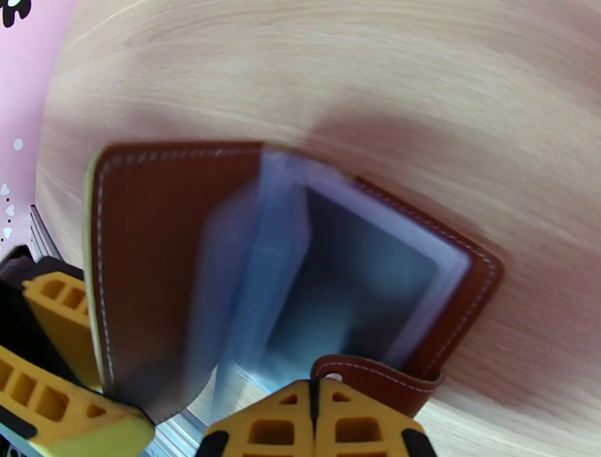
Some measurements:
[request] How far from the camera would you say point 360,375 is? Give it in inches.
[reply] About 3.4 inches.
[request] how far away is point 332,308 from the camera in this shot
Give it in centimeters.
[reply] About 11.0 centimeters.
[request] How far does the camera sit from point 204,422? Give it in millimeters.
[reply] About 176 millimeters.
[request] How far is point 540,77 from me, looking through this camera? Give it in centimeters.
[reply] About 6.8 centimeters.
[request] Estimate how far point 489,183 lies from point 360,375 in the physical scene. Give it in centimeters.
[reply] About 7.0 centimeters.
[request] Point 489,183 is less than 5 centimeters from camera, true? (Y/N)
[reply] N.
